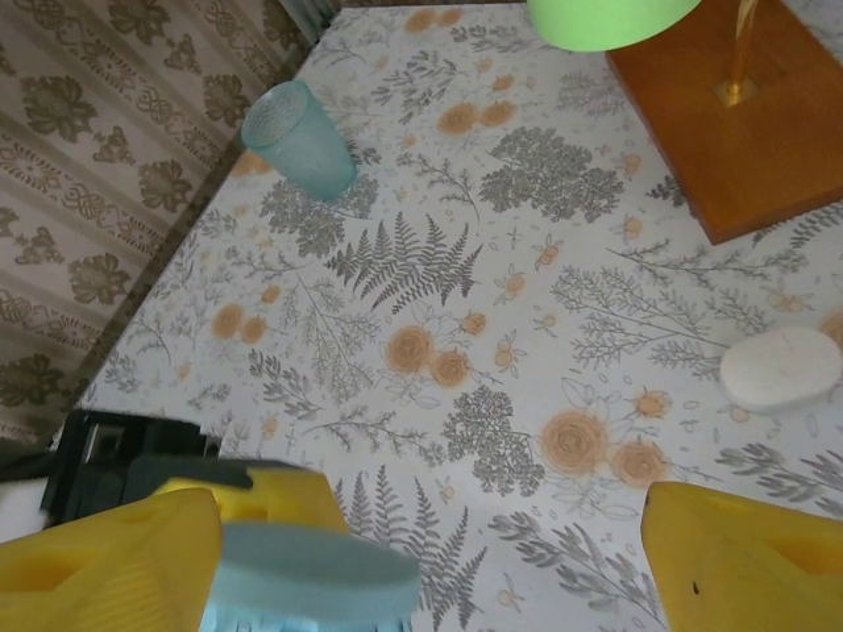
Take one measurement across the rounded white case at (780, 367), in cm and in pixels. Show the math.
Actual span ≈ 4.4 cm
Endpoints: (768, 330), (795, 409)
Apparent span = √((795 − 768)² + (409 − 330)²) = 83 px
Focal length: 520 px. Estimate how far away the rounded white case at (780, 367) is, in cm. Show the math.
Depth = focal length × actual span / apparent span = 520 × 4.4 / 83 = 27.6 cm
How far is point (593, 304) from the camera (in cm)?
36.7
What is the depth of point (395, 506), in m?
0.367
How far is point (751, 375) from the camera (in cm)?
28.4
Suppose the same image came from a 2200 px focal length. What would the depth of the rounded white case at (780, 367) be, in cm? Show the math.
Depth = focal length × actual span / apparent span = 2200 × 4.4 / 83 = 116.6 cm
